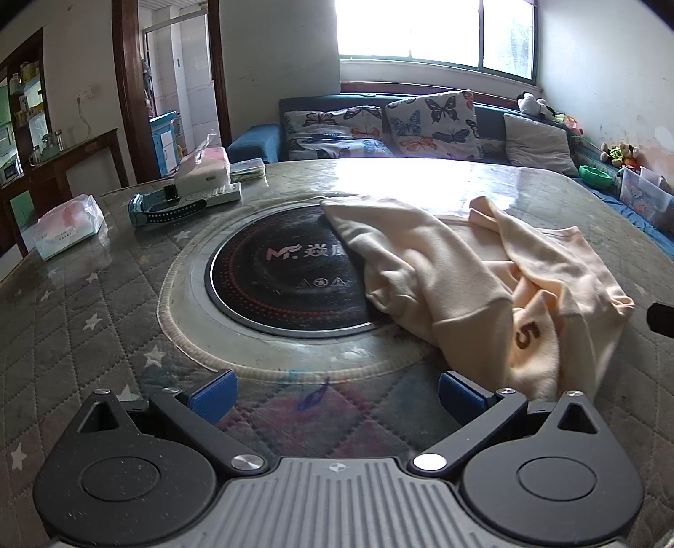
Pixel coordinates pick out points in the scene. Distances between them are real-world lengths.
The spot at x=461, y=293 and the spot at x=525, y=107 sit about 257.6 cm from each other.
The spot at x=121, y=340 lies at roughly 22.3 cm from the camera.
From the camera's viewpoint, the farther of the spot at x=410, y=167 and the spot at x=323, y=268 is the spot at x=410, y=167.
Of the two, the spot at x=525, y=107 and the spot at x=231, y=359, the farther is the spot at x=525, y=107.
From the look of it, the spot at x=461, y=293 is 19.9 cm from the camera.
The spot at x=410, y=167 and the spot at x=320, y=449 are 51.6 cm apart.
